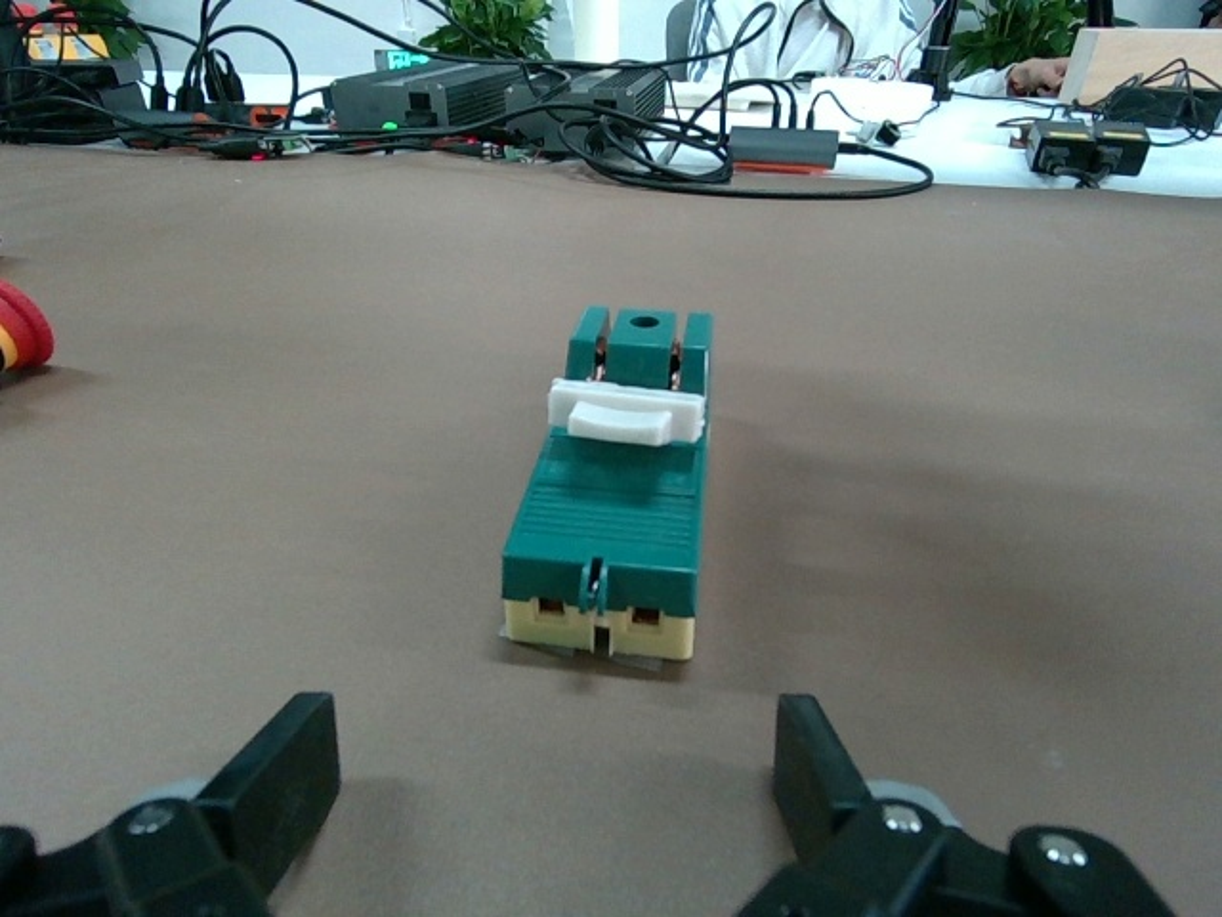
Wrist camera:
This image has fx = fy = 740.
Prompt: I'd like to know the width of the switch at (606, 509). Report lengths in mm. Leave out the unit.
Response: 43

Prompt: What's the depth to the switch at (606, 509)? Report lengths in mm. Leave out the unit.
Response: 174

